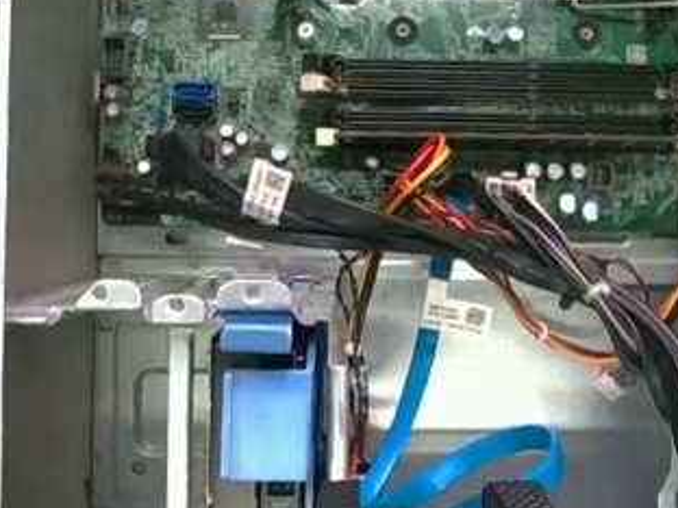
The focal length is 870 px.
- distance camera the spot at column 440, row 446
(in cm)
= 36.8
- distance camera the spot at column 583, row 465
(in cm)
= 36.8
- distance camera the spot at column 663, row 506
(in cm)
= 30.8
- distance camera the spot at column 663, row 285
(in cm)
= 35.0
- distance camera the spot at column 40, row 153
(in cm)
= 26.1
- distance camera the spot at column 431, row 250
(in cm)
= 28.5
